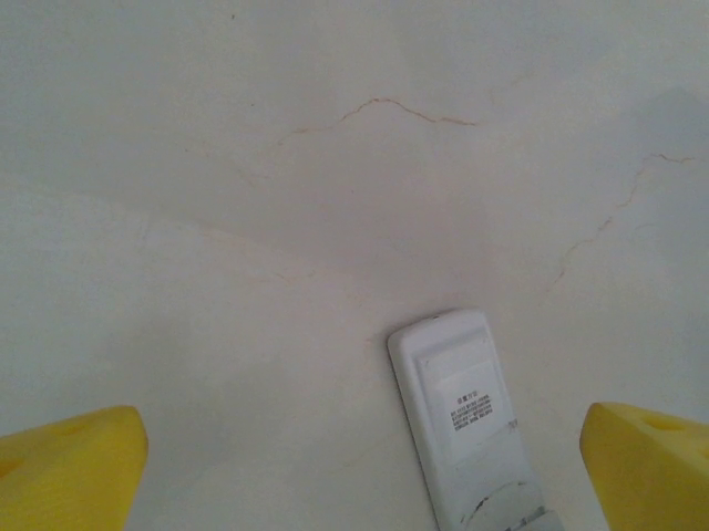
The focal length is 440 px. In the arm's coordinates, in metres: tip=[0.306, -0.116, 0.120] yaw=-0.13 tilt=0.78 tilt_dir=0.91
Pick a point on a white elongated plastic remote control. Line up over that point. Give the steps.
White elongated plastic remote control: at (483, 487)
Where the gripper would land: (251, 392)
Offset right in the image ≈ 0.108 m
Offset up in the image ≈ -0.047 m
Image right, in the arm's axes = (cos(yaw), sin(yaw)) = (cos(-0.13), sin(-0.13)) = (0.992, -0.130)
Image up, in the arm's axes = (-sin(yaw), cos(yaw)) = (0.130, 0.992)
Move = offset right × image right + offset up × image up = 0.108 × (0.992, -0.130) + (-0.047) × (0.130, 0.992) = (0.101, -0.061) m
Goal = tip + move = (0.306, -0.116) + (0.101, -0.061) = (0.407, -0.177) m
Length of the move = √(0.101² + (-0.061)²) = 0.118 m
Lined up before moving (within 0.02 m)? 0.118 ≥ 0.02, so no
